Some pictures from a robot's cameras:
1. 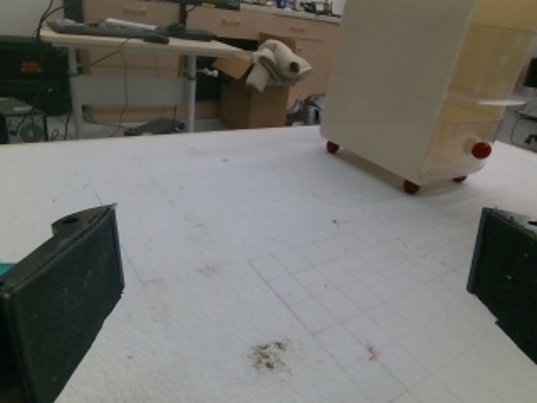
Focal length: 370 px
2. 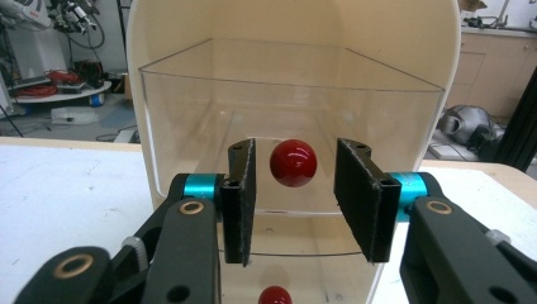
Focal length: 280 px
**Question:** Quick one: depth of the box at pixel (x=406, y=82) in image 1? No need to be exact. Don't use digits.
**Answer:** thirty-six centimetres

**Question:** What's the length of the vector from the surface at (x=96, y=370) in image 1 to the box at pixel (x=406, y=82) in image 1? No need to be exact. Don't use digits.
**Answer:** thirty-five centimetres

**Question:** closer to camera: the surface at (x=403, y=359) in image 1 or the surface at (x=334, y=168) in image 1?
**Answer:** the surface at (x=403, y=359) in image 1

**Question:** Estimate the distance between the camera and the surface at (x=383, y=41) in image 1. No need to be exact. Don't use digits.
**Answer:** thirty-eight centimetres

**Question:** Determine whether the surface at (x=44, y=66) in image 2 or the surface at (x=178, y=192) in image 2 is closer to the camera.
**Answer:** the surface at (x=178, y=192) in image 2

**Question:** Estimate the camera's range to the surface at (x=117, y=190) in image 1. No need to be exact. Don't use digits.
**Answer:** thirty-two centimetres

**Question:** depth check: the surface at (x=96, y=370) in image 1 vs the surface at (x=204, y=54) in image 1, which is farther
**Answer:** the surface at (x=204, y=54) in image 1

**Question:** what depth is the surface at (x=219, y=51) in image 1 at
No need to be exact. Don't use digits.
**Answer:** one hundred sixty-five centimetres

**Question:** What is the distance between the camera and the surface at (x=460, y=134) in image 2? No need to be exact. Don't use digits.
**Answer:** two hundred centimetres

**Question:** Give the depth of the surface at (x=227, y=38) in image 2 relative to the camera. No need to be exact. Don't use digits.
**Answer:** twenty-four centimetres

